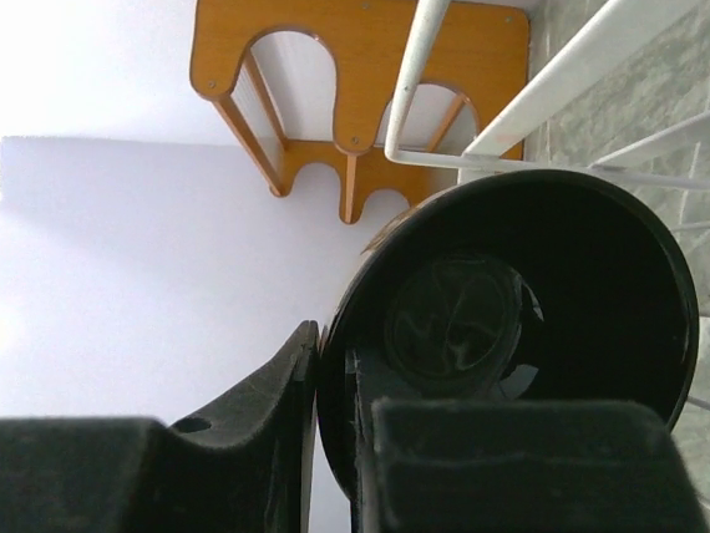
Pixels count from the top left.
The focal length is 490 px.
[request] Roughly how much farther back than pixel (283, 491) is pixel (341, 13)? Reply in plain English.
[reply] Relative to pixel (283, 491), pixel (341, 13) is further back by 387mm.
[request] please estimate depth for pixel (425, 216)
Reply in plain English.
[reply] From the lens, pixel (425, 216) is about 128mm away.
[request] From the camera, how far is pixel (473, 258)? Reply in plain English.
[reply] Pixel (473, 258) is at a depth of 176mm.
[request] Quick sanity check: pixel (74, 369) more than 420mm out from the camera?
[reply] yes
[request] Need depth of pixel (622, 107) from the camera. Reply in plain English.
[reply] Pixel (622, 107) sits 285mm from the camera.
